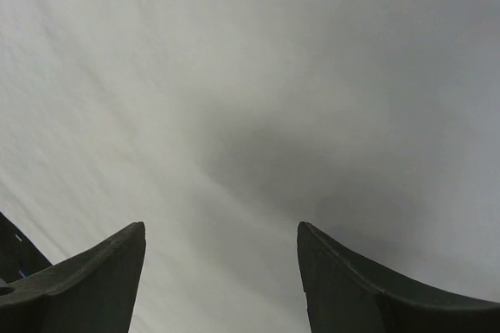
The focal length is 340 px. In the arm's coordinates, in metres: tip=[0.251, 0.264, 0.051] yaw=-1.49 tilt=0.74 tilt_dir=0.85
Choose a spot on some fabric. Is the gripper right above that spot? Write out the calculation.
Fabric: pixel (218, 110)
Going straight down, the gripper lands at: (256, 203)
Error right in the picture ≈ -0.022 m
Error up in the picture ≈ 0.046 m
Picture right, in the arm's axes = (cos(yaw), sin(yaw)) = (cos(-1.49), sin(-1.49)) = (0.081, -0.997)
Picture up, in the arm's axes = (-sin(yaw), cos(yaw)) = (0.997, 0.081)
Move = error right * picture right + error up * picture up = -0.022 * (0.081, -0.997) + 0.046 * (0.997, 0.081) = (0.044, 0.026) m
Goal = tip + move = (0.251, 0.264) + (0.044, 0.026) = (0.295, 0.290) m
Length of the move = sqrt(0.044^2 + 0.026^2) = 0.051 m
Lined up (within 0.02 m)? 0.051 >= 0.02, so no
